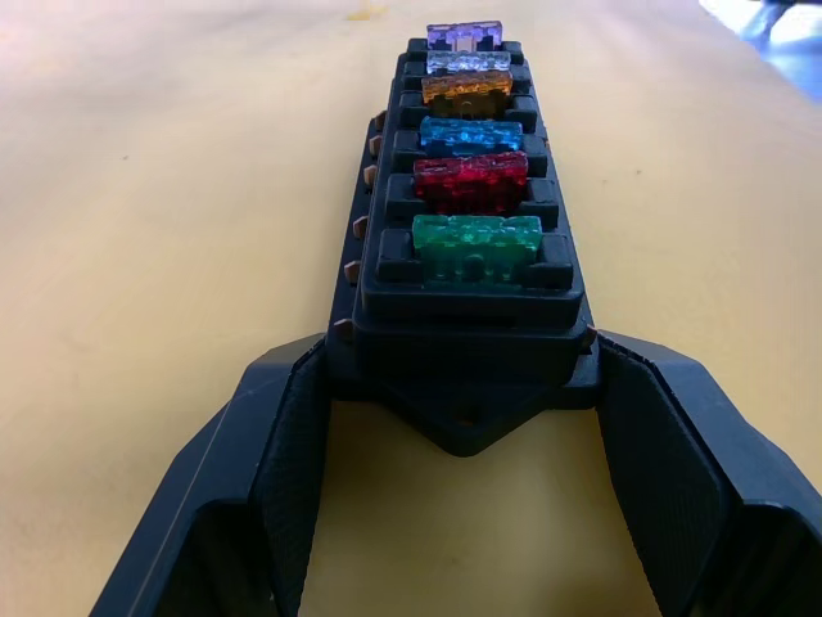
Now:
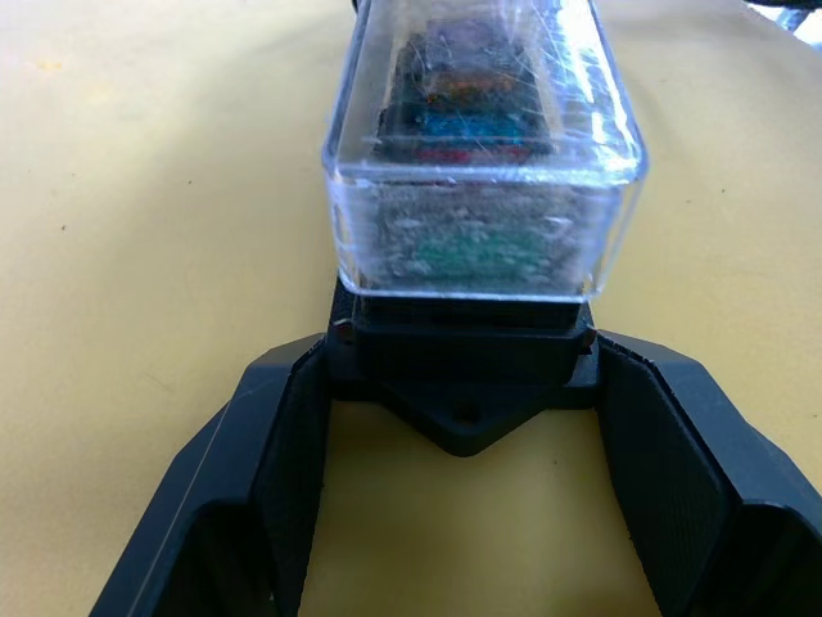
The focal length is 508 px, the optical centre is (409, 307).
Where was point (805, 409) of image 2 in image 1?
hidden
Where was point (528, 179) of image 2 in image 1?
moved
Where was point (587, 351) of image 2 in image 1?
on the gripper
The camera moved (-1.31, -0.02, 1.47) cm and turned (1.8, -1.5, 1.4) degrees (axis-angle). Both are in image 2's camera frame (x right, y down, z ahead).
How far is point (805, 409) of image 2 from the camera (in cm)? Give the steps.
Same point in image 1: hidden, so can't triangulate
Estimated depth ≈ 9.9 cm
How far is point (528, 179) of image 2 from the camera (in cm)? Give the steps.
Same point in image 1: it moved, so can't triangulate
Estimated depth ≈ 6.3 cm
